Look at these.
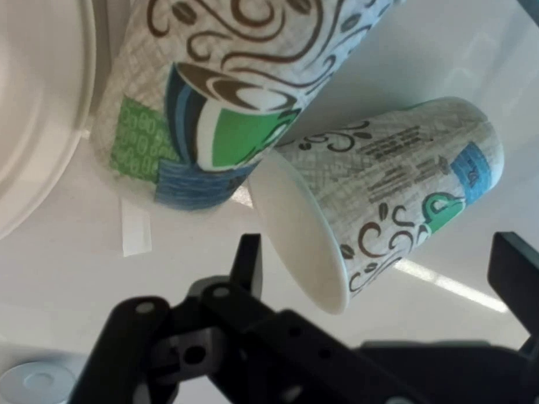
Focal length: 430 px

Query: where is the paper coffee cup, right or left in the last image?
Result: Right
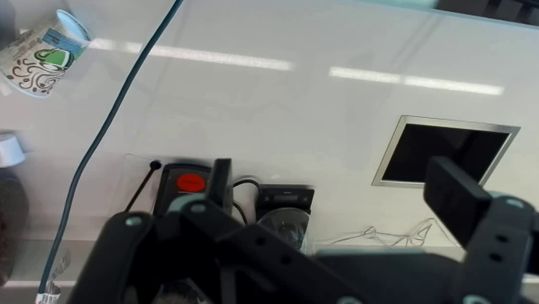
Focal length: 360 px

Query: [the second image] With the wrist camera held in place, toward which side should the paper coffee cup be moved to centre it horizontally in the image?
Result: Right
